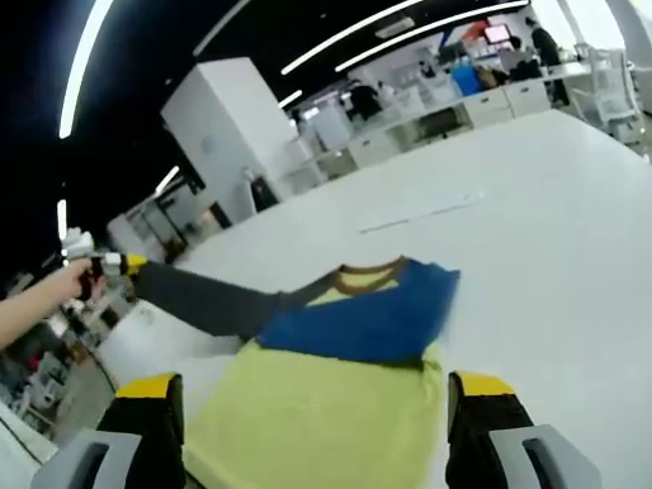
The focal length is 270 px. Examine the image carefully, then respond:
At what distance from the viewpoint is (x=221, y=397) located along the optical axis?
35.4 centimetres

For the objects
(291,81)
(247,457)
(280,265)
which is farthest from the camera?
(291,81)

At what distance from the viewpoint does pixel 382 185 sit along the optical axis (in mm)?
840

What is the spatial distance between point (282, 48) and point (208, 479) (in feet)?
16.601

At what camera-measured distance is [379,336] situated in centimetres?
31.7

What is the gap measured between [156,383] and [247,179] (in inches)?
121.42

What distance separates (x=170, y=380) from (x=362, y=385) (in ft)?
0.764

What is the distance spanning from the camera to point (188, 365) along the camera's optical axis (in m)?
0.489

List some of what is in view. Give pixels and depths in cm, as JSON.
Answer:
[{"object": "dark grey sleeve", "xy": [198, 303], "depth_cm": 46.1}, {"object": "garment", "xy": [331, 398], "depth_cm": 27.3}]

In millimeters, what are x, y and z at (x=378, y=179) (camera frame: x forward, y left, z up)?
(927, -187, 233)

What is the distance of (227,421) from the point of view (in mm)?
302

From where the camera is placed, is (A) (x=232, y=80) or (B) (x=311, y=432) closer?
(B) (x=311, y=432)

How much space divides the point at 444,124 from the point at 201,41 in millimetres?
3104

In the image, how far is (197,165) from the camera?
3.273m

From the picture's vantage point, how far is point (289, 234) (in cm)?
88.6

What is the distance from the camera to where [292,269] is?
64.3 centimetres

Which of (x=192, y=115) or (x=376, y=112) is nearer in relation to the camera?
(x=192, y=115)

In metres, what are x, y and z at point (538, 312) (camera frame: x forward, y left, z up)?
(0.217, -0.231, -0.069)
